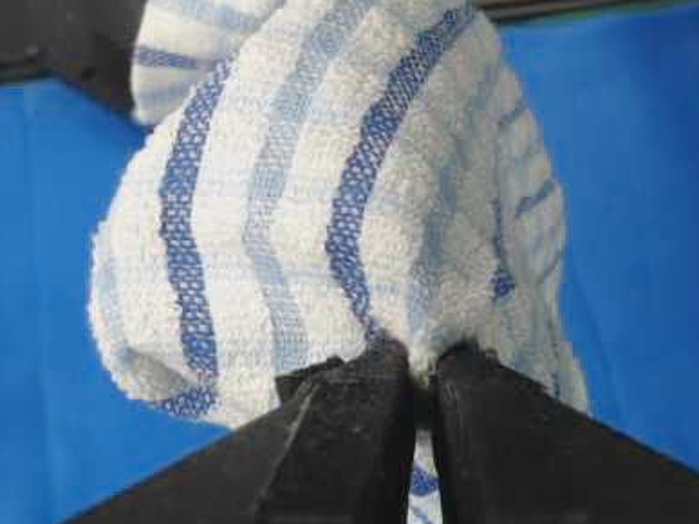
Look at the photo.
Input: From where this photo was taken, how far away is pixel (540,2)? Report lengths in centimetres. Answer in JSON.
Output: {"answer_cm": 45.6}
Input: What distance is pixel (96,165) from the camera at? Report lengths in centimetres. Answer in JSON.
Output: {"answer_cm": 41.0}
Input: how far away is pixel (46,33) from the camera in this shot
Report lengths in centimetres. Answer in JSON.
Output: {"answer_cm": 42.9}
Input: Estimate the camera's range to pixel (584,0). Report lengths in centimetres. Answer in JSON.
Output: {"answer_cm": 45.6}
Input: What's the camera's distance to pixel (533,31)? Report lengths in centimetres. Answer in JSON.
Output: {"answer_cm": 44.8}
